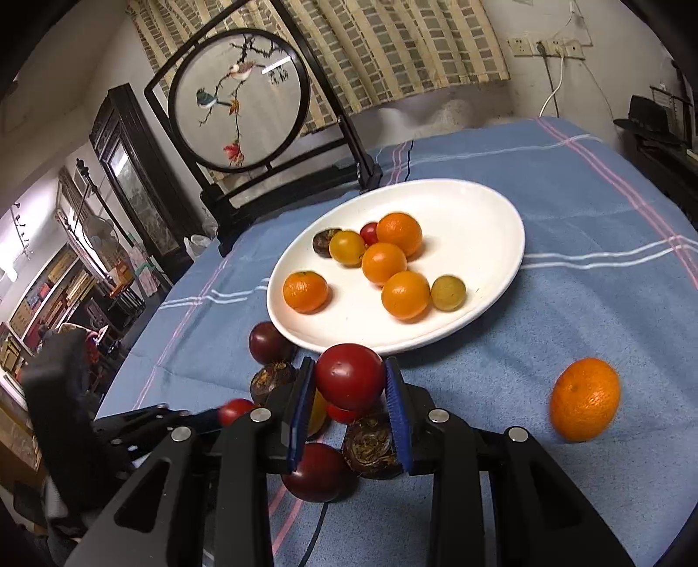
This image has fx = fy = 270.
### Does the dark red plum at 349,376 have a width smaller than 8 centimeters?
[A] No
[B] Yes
B

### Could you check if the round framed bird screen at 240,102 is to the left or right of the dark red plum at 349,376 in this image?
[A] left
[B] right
A

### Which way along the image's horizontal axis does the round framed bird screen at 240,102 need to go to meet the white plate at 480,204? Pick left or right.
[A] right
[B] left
A

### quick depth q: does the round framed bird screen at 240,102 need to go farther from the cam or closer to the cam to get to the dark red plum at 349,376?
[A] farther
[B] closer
B

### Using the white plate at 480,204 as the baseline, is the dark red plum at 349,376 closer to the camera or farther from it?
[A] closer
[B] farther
A

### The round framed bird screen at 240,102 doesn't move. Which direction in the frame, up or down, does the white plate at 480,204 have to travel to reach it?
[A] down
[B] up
B

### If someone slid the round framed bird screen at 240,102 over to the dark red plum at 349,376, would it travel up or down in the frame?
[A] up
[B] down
B

